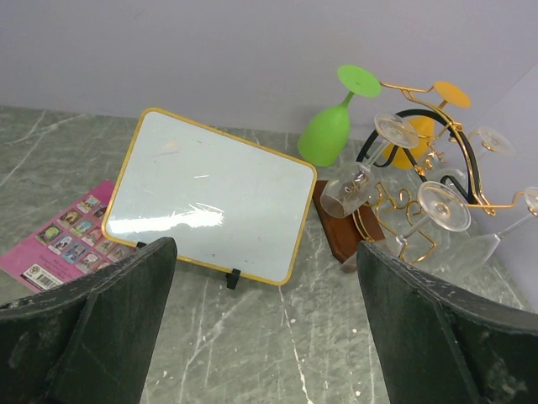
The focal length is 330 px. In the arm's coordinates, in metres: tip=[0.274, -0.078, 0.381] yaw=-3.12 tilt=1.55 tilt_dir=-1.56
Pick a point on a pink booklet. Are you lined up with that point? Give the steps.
Pink booklet: at (68, 248)
Spot straight below the gripper: (176, 389)
Gap right in the image ~ -0.187 m
Gap up in the image ~ 0.168 m
Image right, in the arm's axes = (cos(yaw), sin(yaw)) = (cos(-3.12), sin(-3.12)) = (-1.000, -0.022)
Image up, in the arm's axes = (-sin(yaw), cos(yaw)) = (0.022, -1.000)
Move = gap right * image right + gap up * image up = -0.187 * (-1.000, -0.022) + 0.168 * (0.022, -1.000) = (0.191, -0.164) m
Goal = tip + move = (0.274, -0.078) + (0.191, -0.164) = (0.465, -0.242) m
Length of the move = sqrt(0.191**2 + (-0.164)**2) = 0.252 m
Lined up (within 0.02 m)? 0.252 >= 0.02, so no
